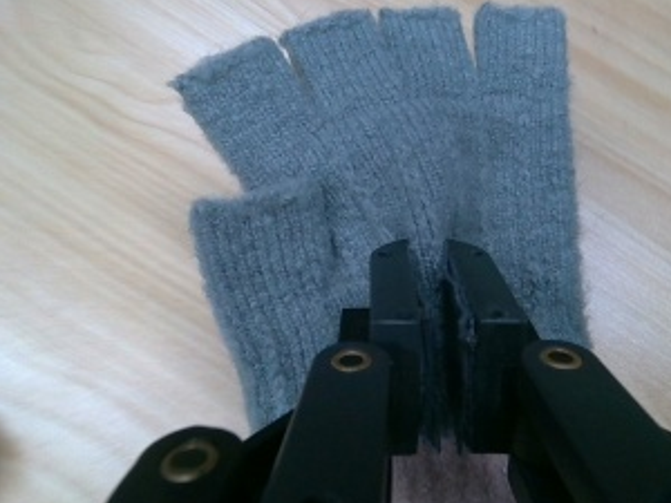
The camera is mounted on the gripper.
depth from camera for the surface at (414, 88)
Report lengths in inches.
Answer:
4.9 inches
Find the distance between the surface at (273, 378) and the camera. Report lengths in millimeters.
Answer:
109 millimeters
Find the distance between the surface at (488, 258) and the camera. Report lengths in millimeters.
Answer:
90 millimeters
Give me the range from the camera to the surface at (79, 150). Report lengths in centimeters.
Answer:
18.2 centimeters
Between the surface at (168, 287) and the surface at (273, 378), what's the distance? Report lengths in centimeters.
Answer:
7.4 centimeters
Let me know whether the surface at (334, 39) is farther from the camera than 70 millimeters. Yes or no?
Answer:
yes
